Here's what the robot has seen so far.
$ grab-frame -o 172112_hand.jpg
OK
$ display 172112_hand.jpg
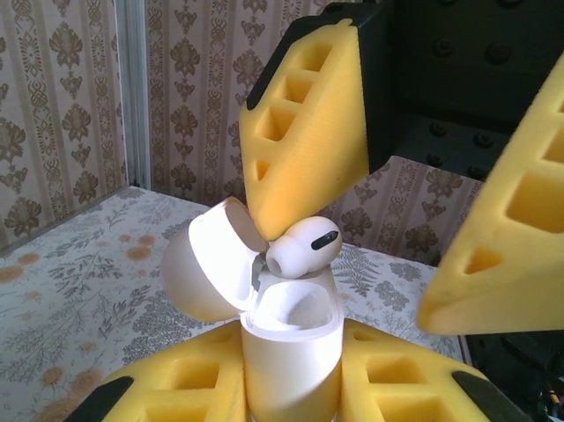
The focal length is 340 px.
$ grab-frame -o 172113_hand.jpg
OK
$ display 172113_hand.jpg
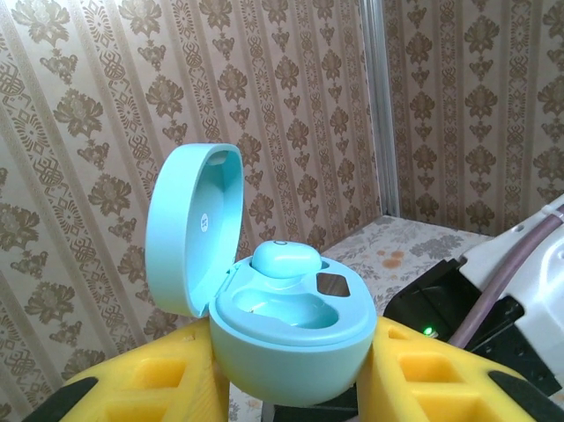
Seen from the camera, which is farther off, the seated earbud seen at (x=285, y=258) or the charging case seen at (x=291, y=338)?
the seated earbud
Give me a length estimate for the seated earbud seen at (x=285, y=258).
approximately 2.0cm
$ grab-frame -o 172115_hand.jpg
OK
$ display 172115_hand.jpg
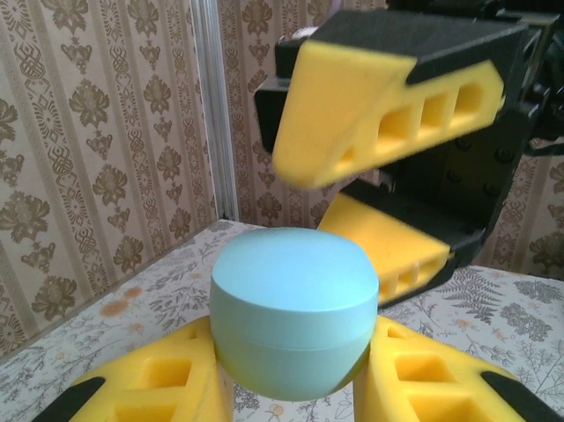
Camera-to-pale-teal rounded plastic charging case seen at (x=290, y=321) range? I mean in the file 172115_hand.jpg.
approximately 6.4cm
